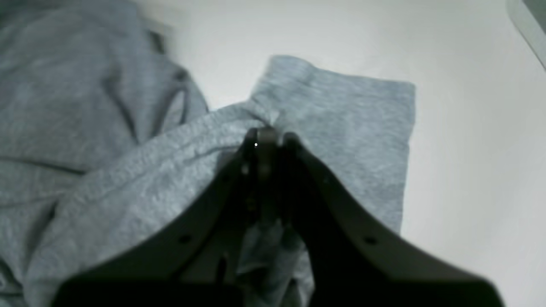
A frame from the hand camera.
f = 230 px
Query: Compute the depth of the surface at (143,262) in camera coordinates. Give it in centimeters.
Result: around 4.9 centimeters
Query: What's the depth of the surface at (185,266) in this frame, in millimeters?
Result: around 50 millimeters
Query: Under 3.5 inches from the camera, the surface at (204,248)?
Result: yes
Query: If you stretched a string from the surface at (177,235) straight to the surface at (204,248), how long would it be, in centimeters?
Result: around 0.8 centimeters
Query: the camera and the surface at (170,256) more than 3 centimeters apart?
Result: yes
